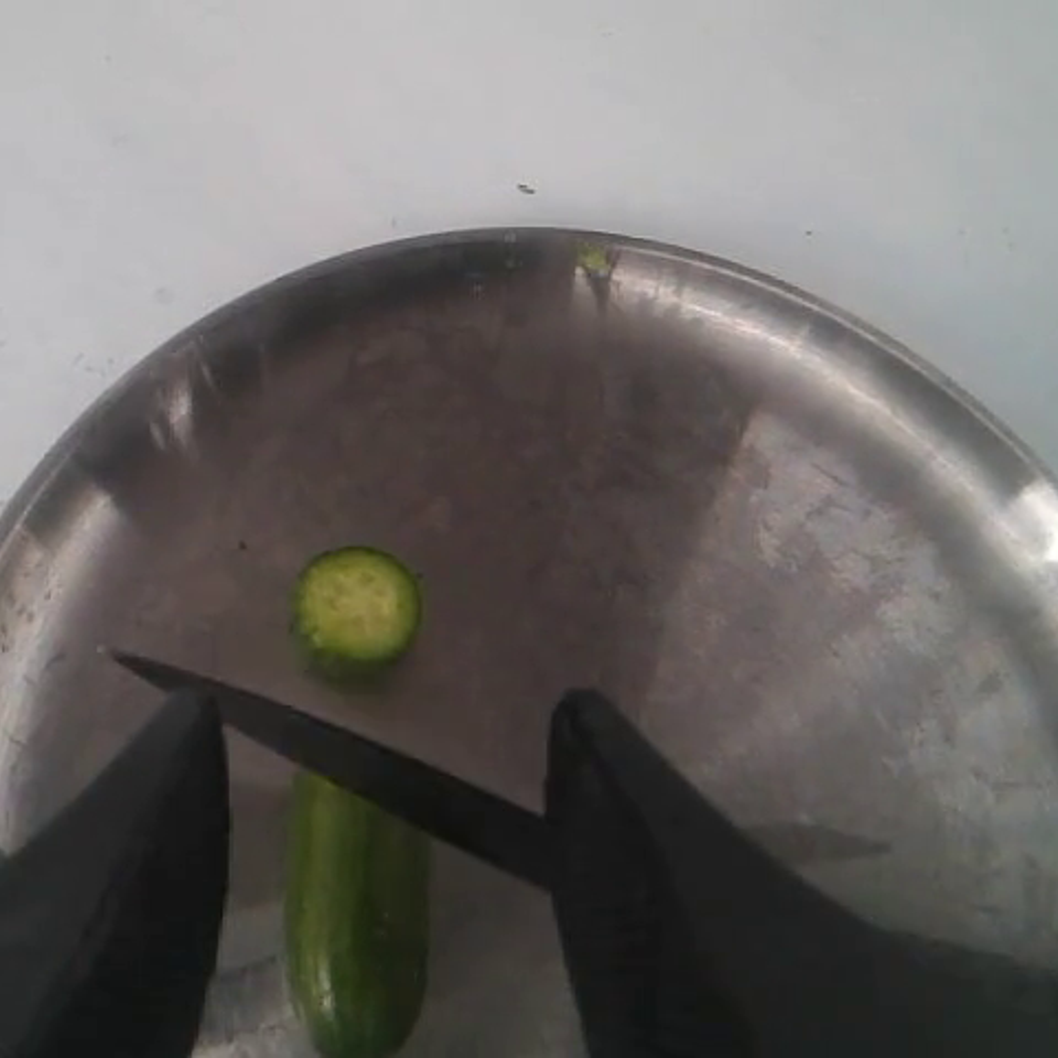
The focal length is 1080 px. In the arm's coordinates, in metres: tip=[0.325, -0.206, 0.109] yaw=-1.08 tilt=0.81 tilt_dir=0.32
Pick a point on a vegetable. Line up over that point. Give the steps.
Vegetable: pixel (360, 951)
Spot straight below the gripper: (317, 838)
Offset right in the picture ≈ 0.007 m
Offset up in the picture ≈ -0.017 m
Picture right, in the arm's axes = (cos(yaw), sin(yaw)) = (cos(-1.08), sin(-1.08)) = (0.471, -0.882)
Picture up, in the arm's axes = (-sin(yaw), cos(yaw)) = (0.882, 0.471)
Move = offset right · picture right + offset up · picture up = 0.007 · (0.471, -0.882) + (-0.017) · (0.882, 0.471) = (-0.012, -0.014) m
Goal = tip + move = (0.325, -0.206) + (-0.012, -0.014) = (0.313, -0.220) m
Length of the move = √((-0.012)² + (-0.014)²) = 0.018 m
Lined up before moving (within 0.02 m)? 0.018 < 0.02, so yes
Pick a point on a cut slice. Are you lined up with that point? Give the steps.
Cut slice: pixel (360, 609)
Spot straight below the gripper: (317, 838)
Offset right in the picture ≈ 0.008 m
Offset up in the picture ≈ 0.042 m
Picture right, in the arm's axes = (cos(yaw), sin(yaw)) = (cos(-1.08), sin(-1.08)) = (0.471, -0.882)
Picture up, in the arm's axes = (-sin(yaw), cos(yaw)) = (0.882, 0.471)
Move = offset right · picture right + offset up · picture up = 0.008 · (0.471, -0.882) + 0.042 · (0.882, 0.471) = (0.041, 0.013) m
Goal = tip + move = (0.325, -0.206) + (0.041, 0.013) = (0.366, -0.193) m
Length of the move = √(0.041² + 0.013²) = 0.043 m
Lined up (within 0.02 m)? 0.043 ≥ 0.02, so no
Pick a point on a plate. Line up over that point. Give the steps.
Plate: pixel (776, 552)
Spot straight below the gripper: (317, 838)
Offset right in the picture ≈ 0.103 m
Offset up in the picture ≈ 0.065 m
Picture right, in the arm's axes = (cos(yaw), sin(yaw)) = (cos(-1.08), sin(-1.08)) = (0.471, -0.882)
Picture up, in the arm's axes = (-sin(yaw), cos(yaw)) = (0.882, 0.471)
Move = offset right · picture right + offset up · picture up = 0.103 · (0.471, -0.882) + 0.065 · (0.882, 0.471) = (0.106, -0.060) m
Goal = tip + move = (0.325, -0.206) + (0.106, -0.060) = (0.431, -0.266) m
Length of the move = √(0.106² + (-0.060)²) = 0.122 m
Lined up before moving (within 0.02 m)? 0.122 ≥ 0.02, so no
